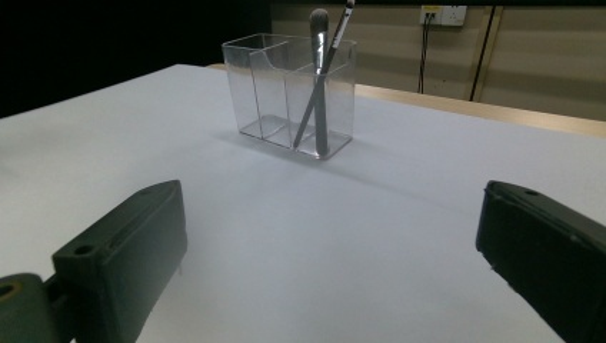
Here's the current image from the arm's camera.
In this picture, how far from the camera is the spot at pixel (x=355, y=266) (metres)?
0.20
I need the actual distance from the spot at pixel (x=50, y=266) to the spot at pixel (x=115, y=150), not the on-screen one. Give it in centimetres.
17
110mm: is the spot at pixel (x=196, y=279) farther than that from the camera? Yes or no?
Yes
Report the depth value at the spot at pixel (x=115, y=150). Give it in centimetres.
35
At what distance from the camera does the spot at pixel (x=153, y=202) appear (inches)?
3
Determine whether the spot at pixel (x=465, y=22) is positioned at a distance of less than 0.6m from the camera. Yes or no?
No
